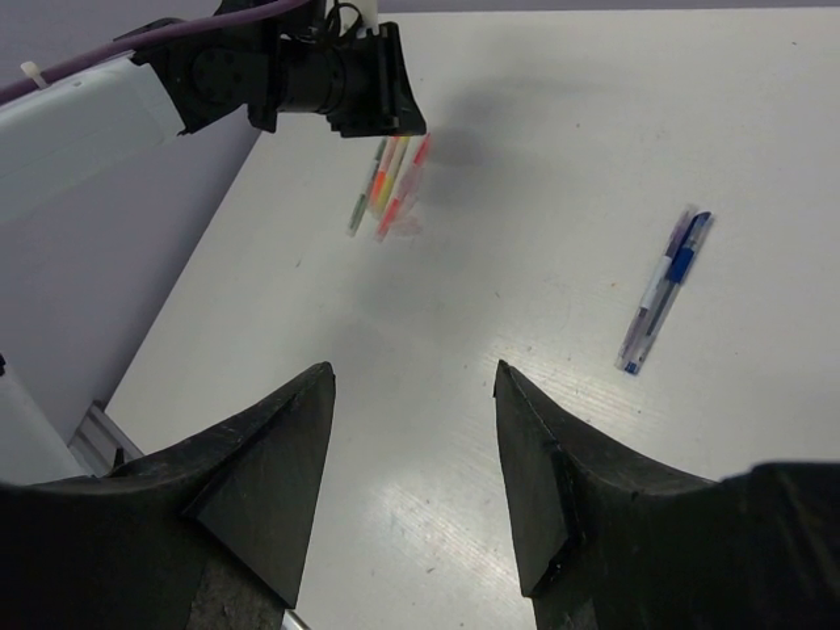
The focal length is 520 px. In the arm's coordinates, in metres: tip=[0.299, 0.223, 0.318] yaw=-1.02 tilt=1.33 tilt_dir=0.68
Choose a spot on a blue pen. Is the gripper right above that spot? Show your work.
Blue pen: at (696, 235)
Going straight down, the gripper lands at: (617, 481)
Offset right in the picture ~ 0.092 m
Offset up in the picture ~ 0.191 m
Picture right, in the arm's axes = (cos(yaw), sin(yaw)) = (cos(-1.02), sin(-1.02)) = (0.523, -0.852)
Picture up, in the arm's axes = (-sin(yaw), cos(yaw)) = (0.852, 0.523)
Move = offset right * picture right + offset up * picture up = 0.092 * (0.523, -0.852) + 0.191 * (0.852, 0.523) = (0.211, 0.022) m
Goal = tip + move = (0.299, 0.223) + (0.211, 0.022) = (0.510, 0.245) m
Distance to move = sqrt(0.211**2 + 0.022**2) = 0.212 m
Lined up (within 0.02 m)? 0.212 >= 0.02, so no
